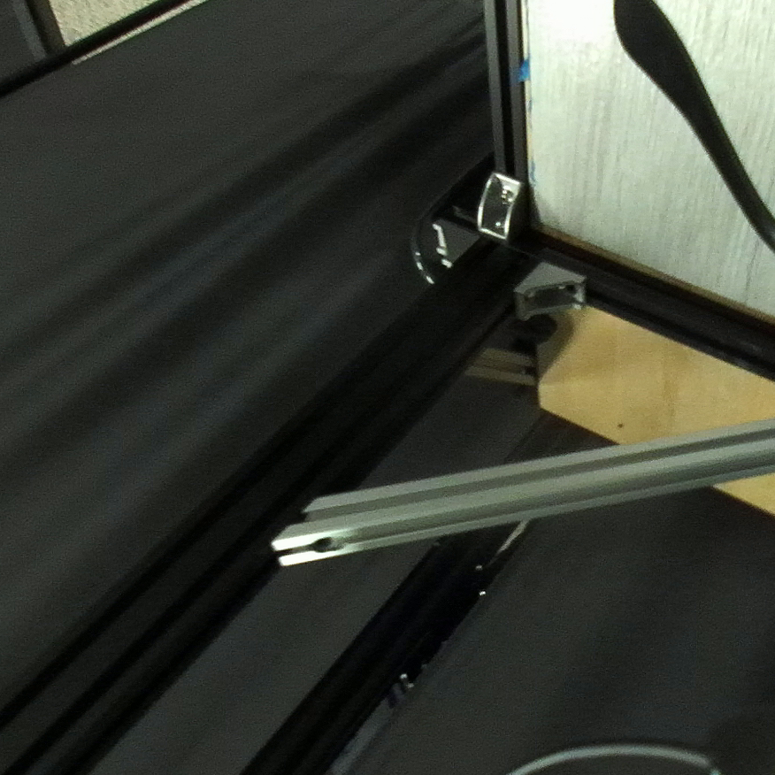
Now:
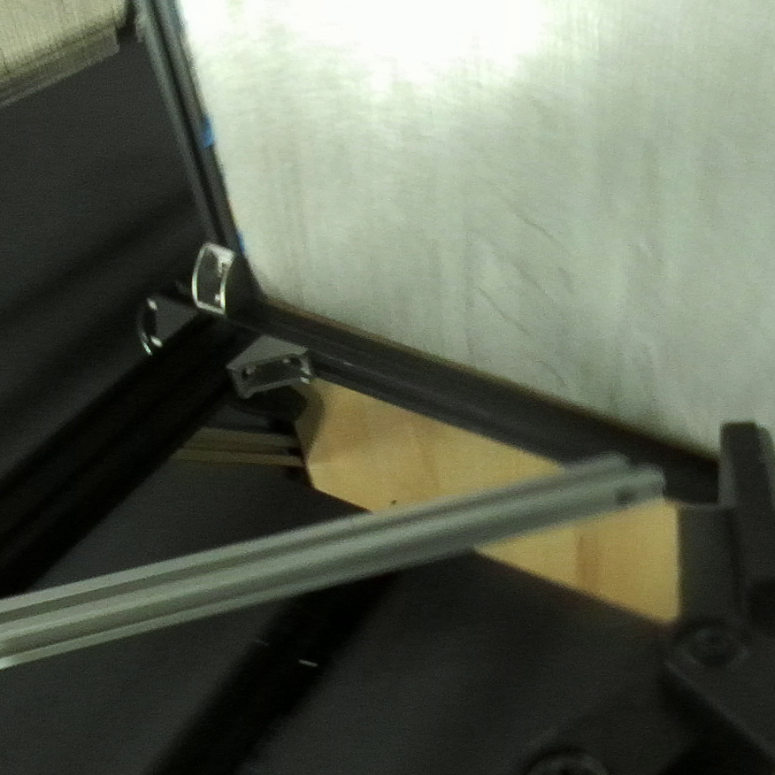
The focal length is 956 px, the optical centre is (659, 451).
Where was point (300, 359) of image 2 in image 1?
[576, 287]
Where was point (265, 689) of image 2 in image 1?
[449, 595]
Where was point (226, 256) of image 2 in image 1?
[512, 185]
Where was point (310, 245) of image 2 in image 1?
[604, 179]
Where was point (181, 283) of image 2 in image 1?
[459, 207]
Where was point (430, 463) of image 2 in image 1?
[671, 391]
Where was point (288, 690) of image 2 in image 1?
[470, 597]
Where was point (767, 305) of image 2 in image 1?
out of view
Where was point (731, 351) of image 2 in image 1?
out of view
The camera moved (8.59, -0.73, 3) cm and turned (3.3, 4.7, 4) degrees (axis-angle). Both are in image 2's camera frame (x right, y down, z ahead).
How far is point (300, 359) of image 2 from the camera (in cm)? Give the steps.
Match in image 1: (576, 287)
Lens distortion: small
Corrected for the turn = (576, 287) rotated by (-3.3, -4.7, -4) degrees = (488, 351)
Disparity in x = 488 - 300 = 188 px
Pixels from centre = 488 - 659 = -171 px
Depth = (focal length · move right - pixels from centre · move ahead) / disparity = (956 · 8.59 - (-171) · 3) / 188 = (8212.04 - (-513)) / 188 = 8725.04 / 188 = 46.4 cm
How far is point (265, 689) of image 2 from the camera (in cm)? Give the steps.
Match in image 1: (449, 595)
Lens distortion: small
Corrected for the turn = (449, 595) rotated by (-3.3, -4.7, -4) degrees = (375, 673)
Disparity in x = 375 - 265 = 110 px
Pixels from centre = 375 - 659 = -284 px
Depth = (focal length · move right - pixels from centre · move ahead) / disparity = (956 · 8.59 - (-284) · 3) / 110 = (8212.04 - (-852)) / 110 = 9064.04 / 110 = 82.4 cm
